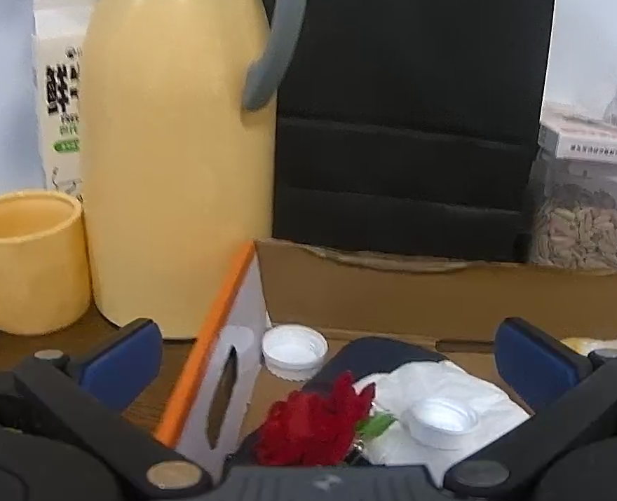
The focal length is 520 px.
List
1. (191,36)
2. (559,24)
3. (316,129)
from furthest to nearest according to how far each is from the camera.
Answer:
(559,24)
(316,129)
(191,36)

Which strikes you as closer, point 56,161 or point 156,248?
point 156,248

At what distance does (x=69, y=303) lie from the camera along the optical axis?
0.351 meters

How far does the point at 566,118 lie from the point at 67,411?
1.578 feet

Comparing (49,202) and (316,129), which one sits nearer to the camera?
(49,202)

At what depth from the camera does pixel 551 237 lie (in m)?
0.450

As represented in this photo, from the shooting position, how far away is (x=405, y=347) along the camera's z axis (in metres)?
0.316

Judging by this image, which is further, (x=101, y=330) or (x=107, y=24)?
(x=101, y=330)

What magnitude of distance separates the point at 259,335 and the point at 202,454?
12.7cm

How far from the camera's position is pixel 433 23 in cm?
39.8

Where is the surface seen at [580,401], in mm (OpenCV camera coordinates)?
(45, 26, 77)

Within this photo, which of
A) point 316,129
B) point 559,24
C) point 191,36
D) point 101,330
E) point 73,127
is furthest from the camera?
point 559,24

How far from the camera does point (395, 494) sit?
2.33 inches

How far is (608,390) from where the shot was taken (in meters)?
0.079

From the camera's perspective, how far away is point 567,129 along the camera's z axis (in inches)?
15.22

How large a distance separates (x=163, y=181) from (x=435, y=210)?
0.250m

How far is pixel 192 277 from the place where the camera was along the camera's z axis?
0.338 metres

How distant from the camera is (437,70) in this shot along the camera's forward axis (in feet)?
1.354

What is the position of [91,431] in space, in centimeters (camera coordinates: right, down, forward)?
(-3.3, 2.8, 7.2)

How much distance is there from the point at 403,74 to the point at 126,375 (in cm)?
36.8

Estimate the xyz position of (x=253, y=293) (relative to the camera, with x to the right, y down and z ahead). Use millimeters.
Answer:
(-35, 27, 331)

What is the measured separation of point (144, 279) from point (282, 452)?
0.607ft

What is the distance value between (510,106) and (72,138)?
0.369 m
